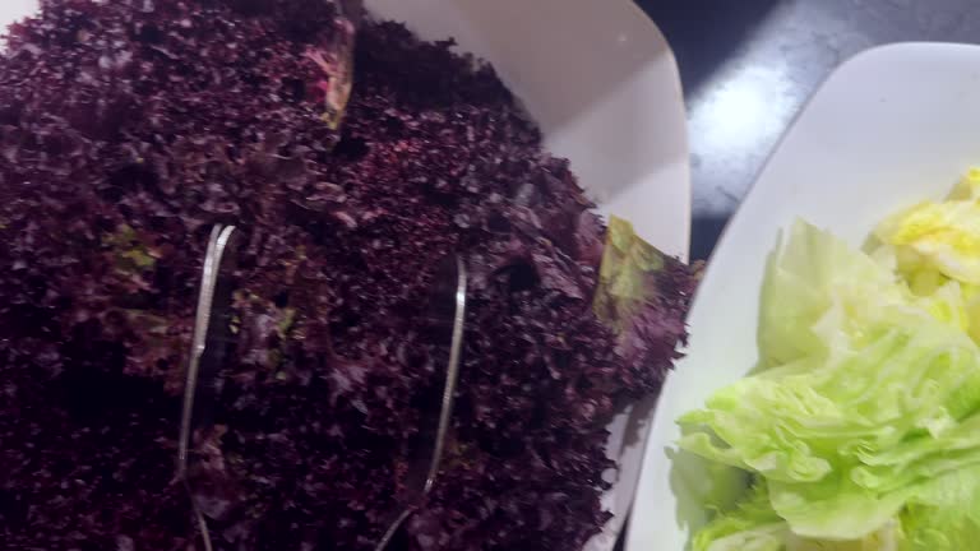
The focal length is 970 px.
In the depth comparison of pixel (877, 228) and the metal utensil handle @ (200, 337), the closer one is the metal utensil handle @ (200, 337).
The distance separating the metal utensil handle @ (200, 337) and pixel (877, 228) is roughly thirty-four centimetres.
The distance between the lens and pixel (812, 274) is forty-seven centimetres.
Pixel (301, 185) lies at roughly forty-seven centimetres from the camera.
